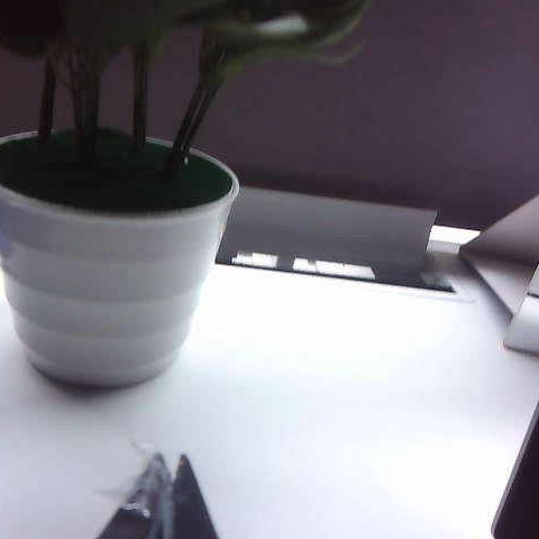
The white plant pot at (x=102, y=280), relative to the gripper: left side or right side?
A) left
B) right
A

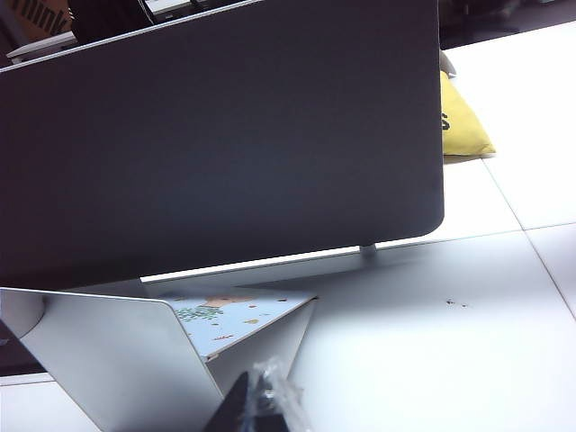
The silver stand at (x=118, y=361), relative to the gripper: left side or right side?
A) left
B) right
A

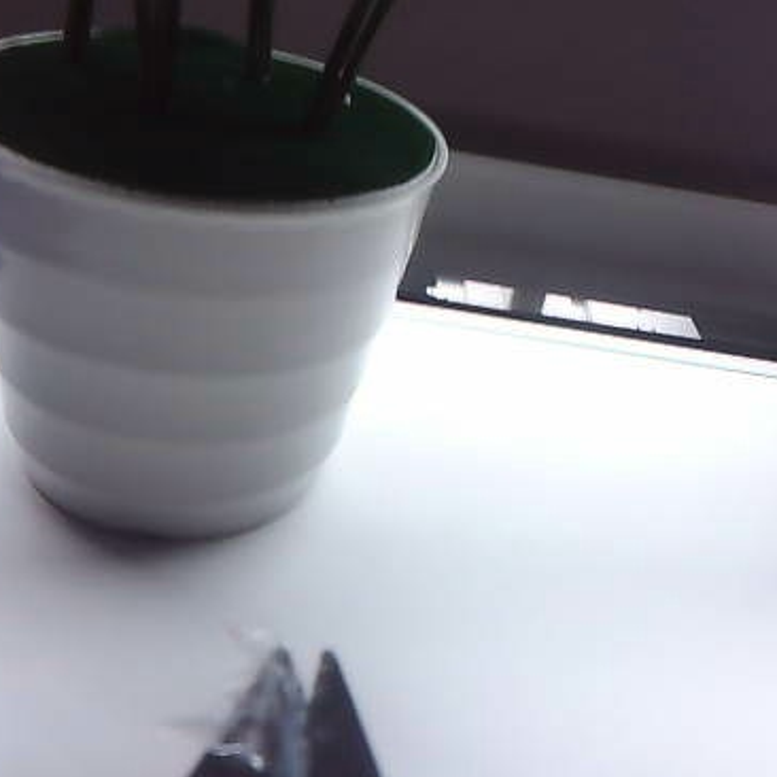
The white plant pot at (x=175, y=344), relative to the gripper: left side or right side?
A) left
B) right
A

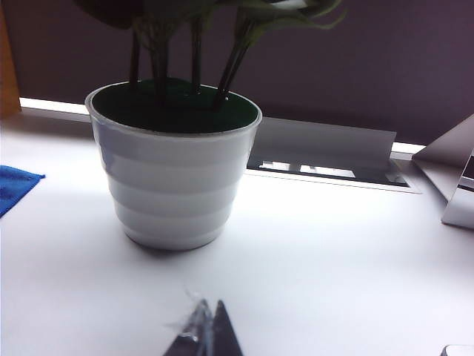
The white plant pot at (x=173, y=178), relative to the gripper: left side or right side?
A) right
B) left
B

